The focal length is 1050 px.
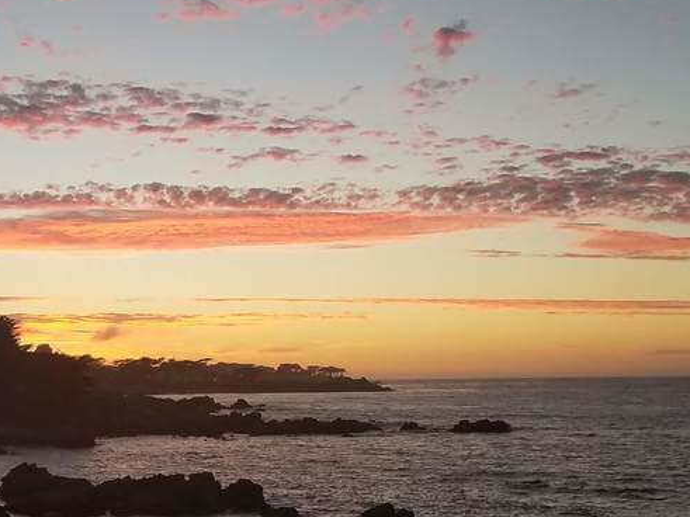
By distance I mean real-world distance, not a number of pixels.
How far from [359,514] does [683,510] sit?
1580 cm

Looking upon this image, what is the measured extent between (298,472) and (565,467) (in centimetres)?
1879

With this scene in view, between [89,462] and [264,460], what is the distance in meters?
13.2

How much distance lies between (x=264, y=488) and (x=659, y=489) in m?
21.7

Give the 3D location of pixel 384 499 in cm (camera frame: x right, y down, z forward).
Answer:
(182, 1227, 5555)

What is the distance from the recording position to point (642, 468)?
247ft

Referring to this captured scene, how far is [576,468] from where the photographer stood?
2933 inches

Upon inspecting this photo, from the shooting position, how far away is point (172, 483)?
48.5m

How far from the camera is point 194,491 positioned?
47839mm

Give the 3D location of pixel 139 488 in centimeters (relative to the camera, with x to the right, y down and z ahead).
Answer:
(-937, 1044, 4773)

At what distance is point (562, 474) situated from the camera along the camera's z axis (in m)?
70.3

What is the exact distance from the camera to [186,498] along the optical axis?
4724cm

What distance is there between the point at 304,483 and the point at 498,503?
511 inches

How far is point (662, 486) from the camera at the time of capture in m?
63.3

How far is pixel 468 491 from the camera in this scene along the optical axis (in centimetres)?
5984

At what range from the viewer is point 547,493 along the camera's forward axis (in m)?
58.9

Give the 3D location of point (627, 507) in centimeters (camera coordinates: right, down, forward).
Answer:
(1315, 1178, 5339)
